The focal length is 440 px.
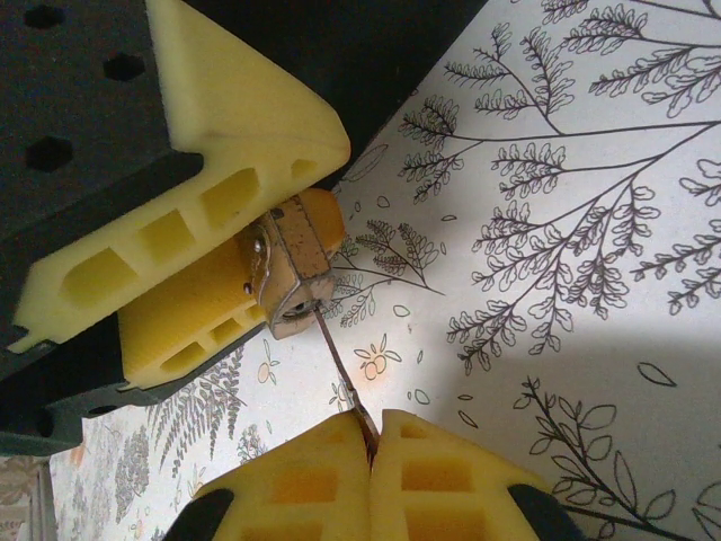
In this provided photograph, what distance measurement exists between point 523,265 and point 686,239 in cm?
2.9

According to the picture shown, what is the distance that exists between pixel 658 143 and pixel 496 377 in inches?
2.08

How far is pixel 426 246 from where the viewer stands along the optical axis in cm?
11.7

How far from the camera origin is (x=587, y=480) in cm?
7.3

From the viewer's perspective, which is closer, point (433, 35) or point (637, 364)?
point (637, 364)

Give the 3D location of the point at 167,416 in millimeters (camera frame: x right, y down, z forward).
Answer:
(-109, 81, 243)

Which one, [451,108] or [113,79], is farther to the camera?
[451,108]

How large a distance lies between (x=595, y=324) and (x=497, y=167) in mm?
45

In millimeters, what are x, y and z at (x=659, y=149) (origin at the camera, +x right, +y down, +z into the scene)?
(52, -21, 77)

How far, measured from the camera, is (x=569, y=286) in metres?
0.084

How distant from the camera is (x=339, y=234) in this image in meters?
0.108

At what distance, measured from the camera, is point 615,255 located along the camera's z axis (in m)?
0.078

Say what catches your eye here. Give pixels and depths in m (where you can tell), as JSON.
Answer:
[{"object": "slim dark metal key", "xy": [358, 406]}, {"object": "tiny brass-gold padlock", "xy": [295, 265], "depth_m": 0.082}]

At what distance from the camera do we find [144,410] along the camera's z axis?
28.0 cm

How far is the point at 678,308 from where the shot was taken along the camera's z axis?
0.226ft

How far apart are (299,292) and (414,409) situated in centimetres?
4.4

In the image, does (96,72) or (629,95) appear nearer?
(96,72)

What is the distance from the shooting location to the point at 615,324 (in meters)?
0.075
